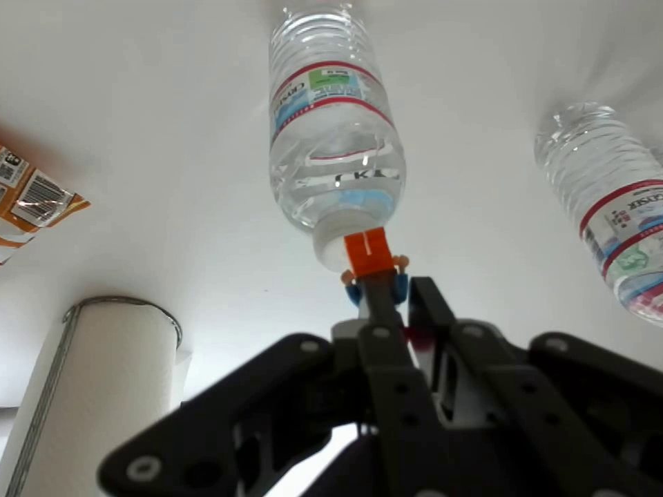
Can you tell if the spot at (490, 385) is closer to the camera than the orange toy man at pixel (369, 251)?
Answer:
Yes
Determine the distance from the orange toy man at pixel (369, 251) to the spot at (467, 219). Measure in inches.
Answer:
12.2 inches
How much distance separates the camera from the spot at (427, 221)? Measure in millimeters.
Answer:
474 millimeters
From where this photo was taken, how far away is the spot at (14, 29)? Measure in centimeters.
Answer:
31.9 centimeters
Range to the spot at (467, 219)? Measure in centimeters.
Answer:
47.6 centimeters
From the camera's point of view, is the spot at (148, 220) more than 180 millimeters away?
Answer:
Yes
